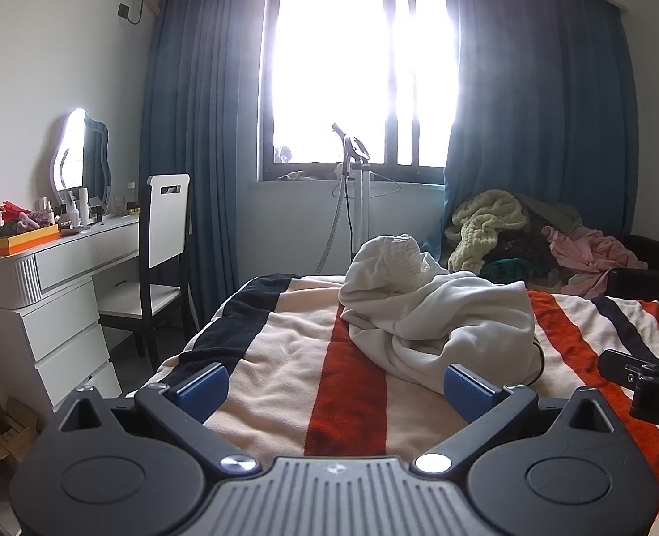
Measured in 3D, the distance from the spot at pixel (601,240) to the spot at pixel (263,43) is 2.21 m.
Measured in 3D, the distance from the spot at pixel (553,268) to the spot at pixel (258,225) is 1.60 m.
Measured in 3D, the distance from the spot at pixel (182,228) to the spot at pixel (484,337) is 1.42 m.
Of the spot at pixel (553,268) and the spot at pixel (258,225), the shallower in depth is the spot at pixel (553,268).
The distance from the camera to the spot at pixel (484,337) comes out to 0.35 m.
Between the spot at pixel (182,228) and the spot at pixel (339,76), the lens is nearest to the spot at pixel (182,228).
